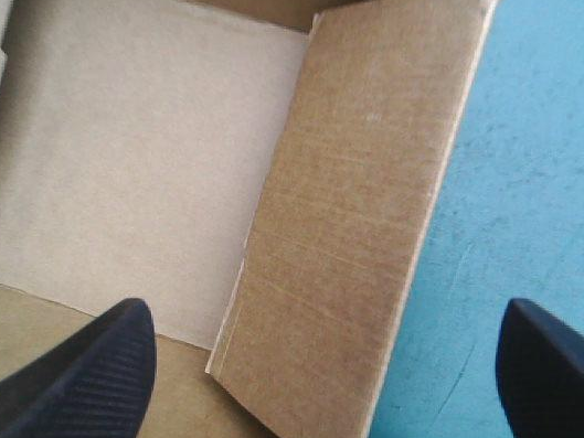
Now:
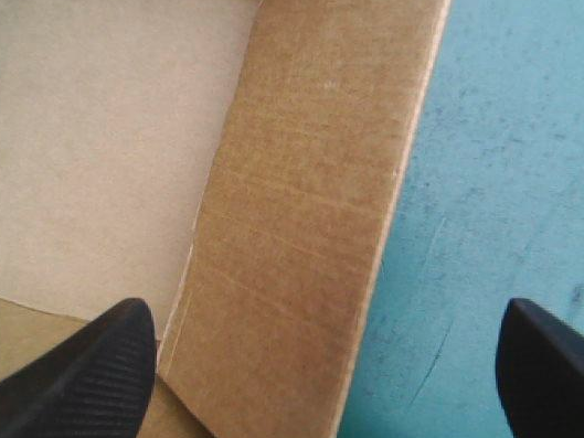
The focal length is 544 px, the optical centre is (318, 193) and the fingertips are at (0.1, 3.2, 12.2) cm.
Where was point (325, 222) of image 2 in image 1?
[366, 236]
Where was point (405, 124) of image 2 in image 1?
[440, 150]
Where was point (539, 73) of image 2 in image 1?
[563, 111]
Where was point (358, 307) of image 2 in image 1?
[394, 308]
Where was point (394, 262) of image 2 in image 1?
[423, 283]
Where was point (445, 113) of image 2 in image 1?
[473, 146]
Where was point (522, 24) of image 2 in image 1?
[548, 65]
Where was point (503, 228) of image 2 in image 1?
[525, 256]
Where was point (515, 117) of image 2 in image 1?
[539, 152]
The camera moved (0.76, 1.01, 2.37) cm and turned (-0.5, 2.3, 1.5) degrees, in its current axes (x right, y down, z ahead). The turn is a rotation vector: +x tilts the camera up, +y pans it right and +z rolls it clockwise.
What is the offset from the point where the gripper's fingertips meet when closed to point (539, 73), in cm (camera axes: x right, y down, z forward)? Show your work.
Same point in image 1: (563, 111)
Lens distortion: small
Corrected for the turn = (563, 111) rotated by (0.5, -2.3, -1.5) degrees = (535, 102)
Disparity in y = 102 - 73 = 29 px
Pixels from centre = 102 - 193 = -91 px
Depth = (focal length × move down - pixels from centre × move ahead) / disparity = (544 × 1.01 - (-91) × 2.37) / 29 = (549.44 - (-215.67)) / 29 = 765.11 / 29 = 26.4 cm
Right of the camera = (x - centre x) × depth / focal length = (539 - 318) × 26.4 / 544 = 10.7 cm
Down from the camera = (y - centre y) × depth / focal length = (73 - 193) × 26.4 / 544 = -5.8 cm
From the fingertips = (right, down, depth) - fingertips = (10.7, -5.8, 26.4) - (0.1, 3.2, 12.2) = (10.6, -9.0, 14.2) cm
Between the fingers? no
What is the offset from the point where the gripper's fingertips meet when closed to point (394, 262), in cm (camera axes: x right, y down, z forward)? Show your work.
Same point in image 1: (423, 283)
Lens distortion: small
Corrected for the turn = (423, 283) rotated by (0.5, -2.3, -1.5) degrees = (403, 275)
Disparity in y = 275 - 262 = 13 px
Pixels from centre = 275 - 193 = 82 px
Depth = (focal length × move down - pixels from centre × move ahead) / disparity = (544 × 1.01 - 82 × 2.37) / 13 = (549.44 - 194.34) / 13 = 355.1 / 13 = 27.3 cm
Right of the camera = (x - centre x) × depth / focal length = (394 - 318) × 27.3 / 544 = 3.8 cm
Down from the camera = (y - centre y) × depth / focal length = (262 - 193) × 27.3 / 544 = 3.5 cm
From the fingertips = (right, down, depth) - fingertips = (3.8, 3.5, 27.3) - (0.1, 3.2, 12.2) = (3.7, 0.3, 15.1) cm
Between the fingers? no
